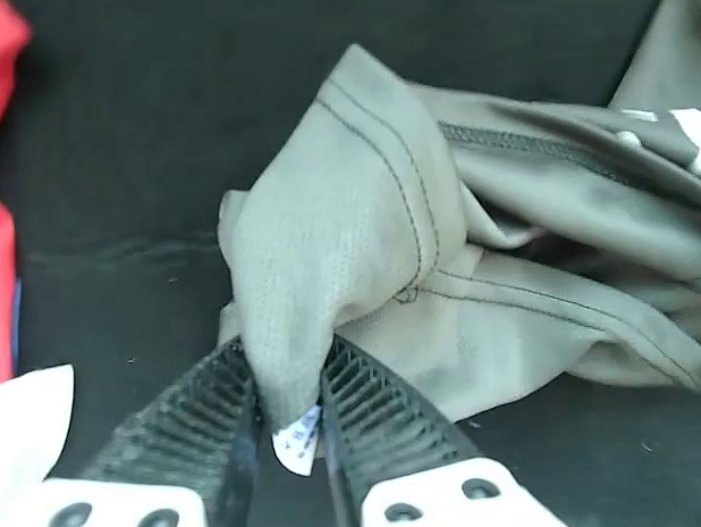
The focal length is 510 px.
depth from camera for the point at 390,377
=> It's 10.7 cm away.
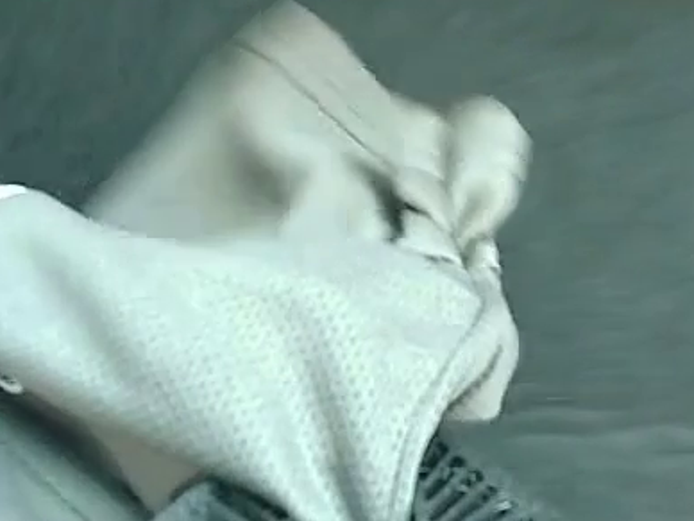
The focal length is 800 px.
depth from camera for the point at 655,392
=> It's 20.8 cm away.
